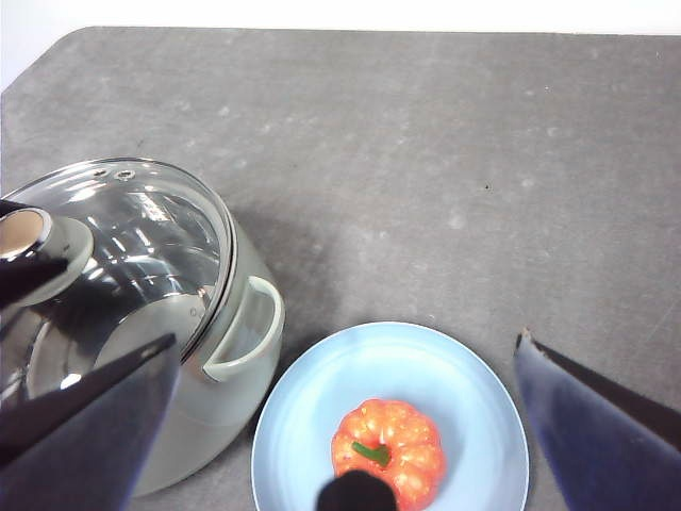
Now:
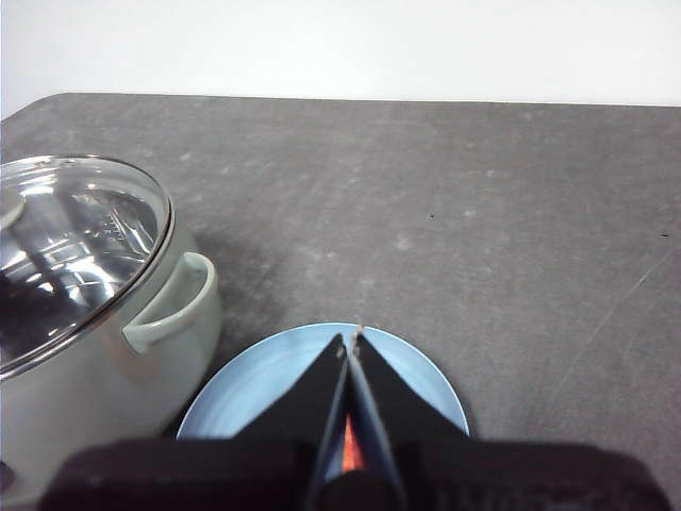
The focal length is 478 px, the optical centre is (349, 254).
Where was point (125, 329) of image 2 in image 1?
[205, 367]
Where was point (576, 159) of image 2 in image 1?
[647, 112]
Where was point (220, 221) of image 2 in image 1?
[268, 193]
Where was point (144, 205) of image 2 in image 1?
[201, 213]
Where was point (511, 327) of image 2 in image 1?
[568, 321]
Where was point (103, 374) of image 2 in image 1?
[190, 404]
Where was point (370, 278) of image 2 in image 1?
[423, 262]
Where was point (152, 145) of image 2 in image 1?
[188, 96]
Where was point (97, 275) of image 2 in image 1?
[160, 269]
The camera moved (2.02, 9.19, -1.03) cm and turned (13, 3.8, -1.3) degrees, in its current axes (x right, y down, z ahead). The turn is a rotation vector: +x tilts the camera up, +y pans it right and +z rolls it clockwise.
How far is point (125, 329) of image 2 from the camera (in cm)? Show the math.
Same point in image 1: (205, 367)
Lens distortion: small
Corrected for the turn = (205, 367) rotated by (-13, -3.8, 1.3) degrees = (151, 491)
Shift in y = 491 - 329 = 162 px
Pixels from centre = 491 - 254 = 237 px
Depth = (focal length * move down - pixels from centre * move ahead) / shift = (478 * 9.19 - 237 * (-1.03)) / 162 = (4392.82 - (-244.11)) / 162 = 4636.93 / 162 = 28.6 cm
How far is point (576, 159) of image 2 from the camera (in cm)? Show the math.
Same point in image 1: (647, 112)
Lens distortion: small
Corrected for the turn = (647, 112) rotated by (-13, -3.8, 1.3) degrees = (596, 233)
Shift in y = 233 - 159 = 74 px
Pixels from centre = 233 - 254 = -21 px
Depth = (focal length * move down - pixels from centre * move ahead) / shift = (478 * 9.19 - (-21) * (-1.03)) / 74 = (4392.82 - 21.63) / 74 = 4371.19 / 74 = 59.1 cm
